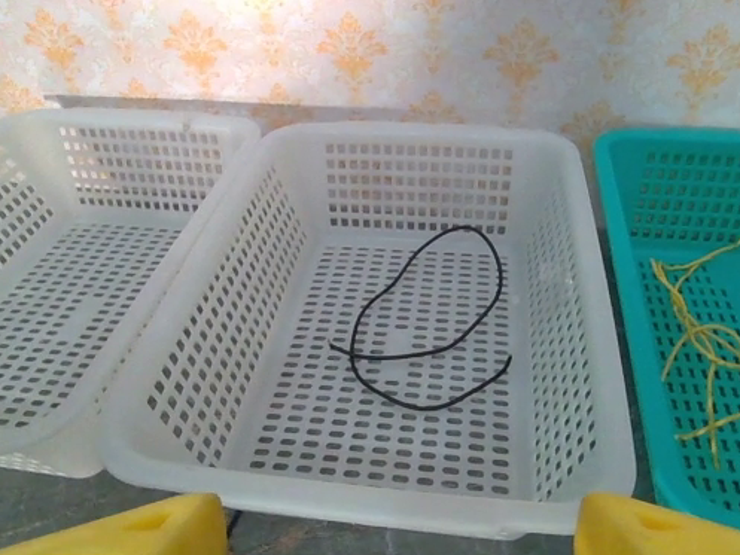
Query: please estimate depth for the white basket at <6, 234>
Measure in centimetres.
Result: 54.9 centimetres
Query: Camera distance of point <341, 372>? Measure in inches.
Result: 17.1 inches
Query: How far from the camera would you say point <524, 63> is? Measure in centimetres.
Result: 47.8 centimetres
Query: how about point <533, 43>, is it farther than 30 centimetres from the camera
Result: yes
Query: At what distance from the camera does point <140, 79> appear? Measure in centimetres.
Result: 56.7 centimetres
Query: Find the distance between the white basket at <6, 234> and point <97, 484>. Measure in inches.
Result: 11.1 inches
